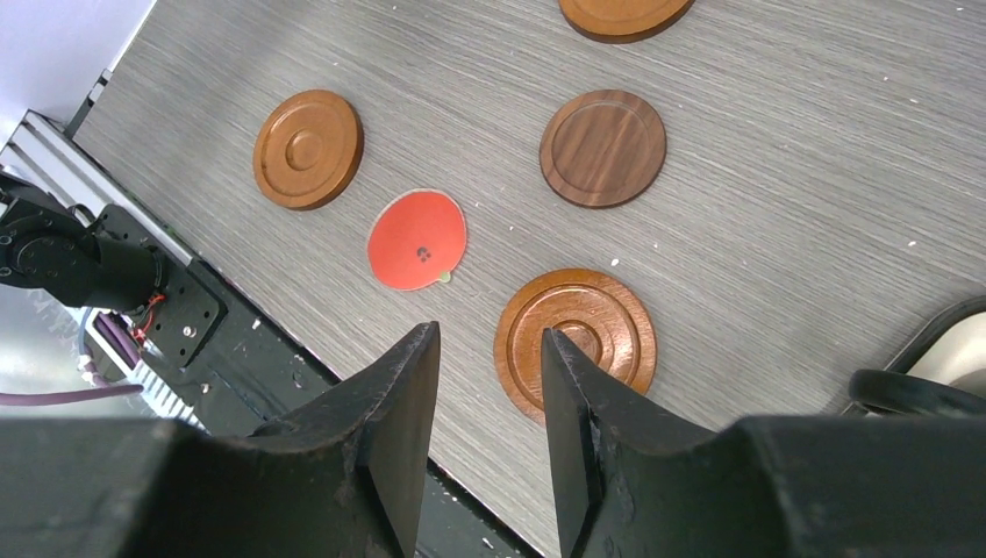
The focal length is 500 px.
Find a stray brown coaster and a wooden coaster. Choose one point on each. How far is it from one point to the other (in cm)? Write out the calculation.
Stray brown coaster: at (309, 140), depth ≈ 44.4 cm
Wooden coaster: at (604, 142), depth ≈ 36.0 cm
Difference across the image ≈ 24.4 cm
Depth difference = 44.4 - 36.0 = 8.4 cm
Total distance = √(difference across the image² + depth difference²) = √(24.4² + 8.4²) = 25.8 cm
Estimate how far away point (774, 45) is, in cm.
34.1
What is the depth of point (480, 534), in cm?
34.5
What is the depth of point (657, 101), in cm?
35.9
